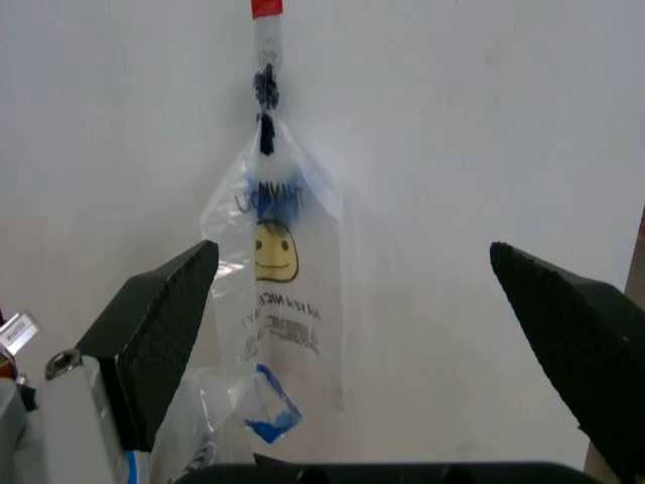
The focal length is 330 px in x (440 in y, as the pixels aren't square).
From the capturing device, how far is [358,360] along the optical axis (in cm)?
57.4

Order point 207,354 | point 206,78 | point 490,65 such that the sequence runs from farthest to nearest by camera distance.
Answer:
point 207,354
point 206,78
point 490,65

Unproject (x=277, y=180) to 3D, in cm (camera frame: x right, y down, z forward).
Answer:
(-6.9, -7.6, 53.1)

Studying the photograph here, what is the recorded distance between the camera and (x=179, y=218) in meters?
0.613

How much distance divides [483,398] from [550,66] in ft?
1.242

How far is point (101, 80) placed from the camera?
59.4 centimetres

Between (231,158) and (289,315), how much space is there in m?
0.227

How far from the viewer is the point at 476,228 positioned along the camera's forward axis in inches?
18.62

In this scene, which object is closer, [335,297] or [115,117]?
[335,297]

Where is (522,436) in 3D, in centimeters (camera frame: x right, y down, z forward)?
(33.0, 23.6, 52.5)

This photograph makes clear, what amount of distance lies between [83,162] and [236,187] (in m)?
0.379

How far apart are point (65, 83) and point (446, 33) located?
684 millimetres

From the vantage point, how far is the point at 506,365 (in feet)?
1.659

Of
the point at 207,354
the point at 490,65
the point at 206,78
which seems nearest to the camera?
the point at 490,65

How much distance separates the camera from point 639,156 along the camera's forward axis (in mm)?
402

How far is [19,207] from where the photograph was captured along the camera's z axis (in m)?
0.729

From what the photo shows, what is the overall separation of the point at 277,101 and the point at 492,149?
1.026 ft

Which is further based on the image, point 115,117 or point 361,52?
point 115,117

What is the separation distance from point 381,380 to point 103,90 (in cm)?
64.4

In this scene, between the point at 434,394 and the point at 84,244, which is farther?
the point at 84,244

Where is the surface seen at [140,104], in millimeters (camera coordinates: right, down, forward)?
(-323, -187, 583)

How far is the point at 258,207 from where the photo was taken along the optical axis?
55.9cm

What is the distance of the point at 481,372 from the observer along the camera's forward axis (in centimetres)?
51.9
